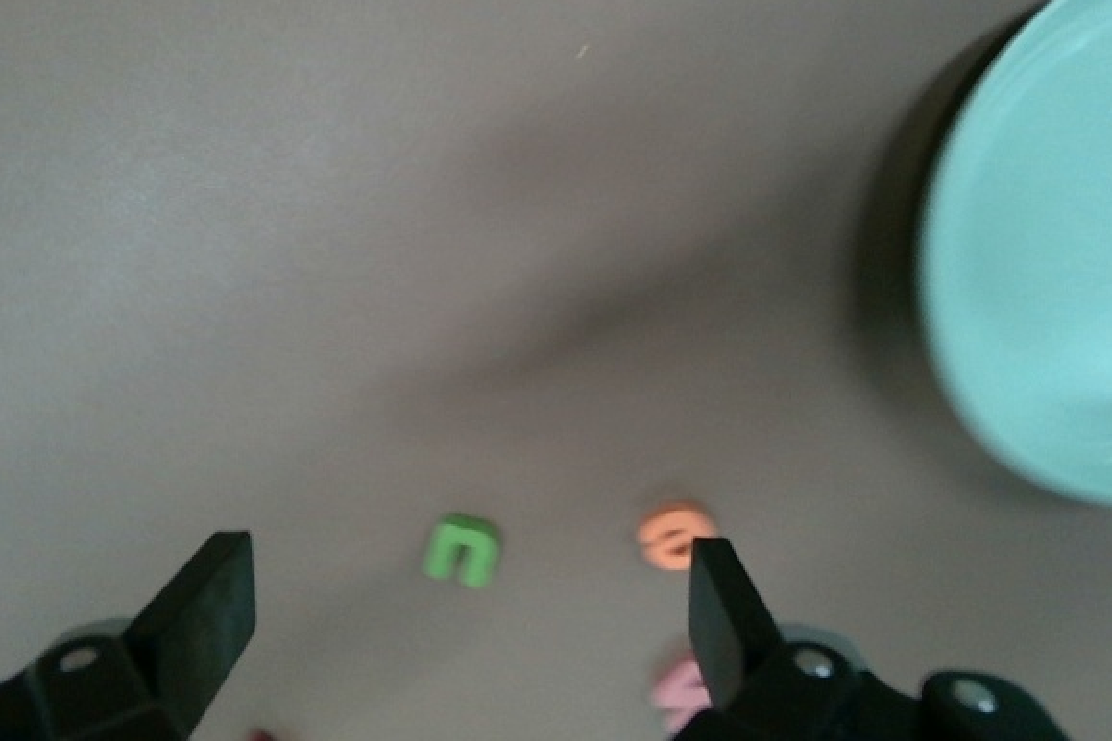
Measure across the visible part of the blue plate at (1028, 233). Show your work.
Real size ≈ 15.7 cm
Edge pixels: (1026, 25), (1026, 475)
Apparent size = 475 − 25 = 450 px
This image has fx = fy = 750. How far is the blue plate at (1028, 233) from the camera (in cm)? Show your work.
Depth = focal length × real size / apparent size = 750 × 15.7 / 450 = 26.2 cm
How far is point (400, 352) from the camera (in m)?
0.272
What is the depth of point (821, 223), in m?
0.268
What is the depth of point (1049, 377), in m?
0.276
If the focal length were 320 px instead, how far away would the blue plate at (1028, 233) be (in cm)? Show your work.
Depth = focal length × real size / apparent size = 320 × 15.7 / 450 = 11.2 cm
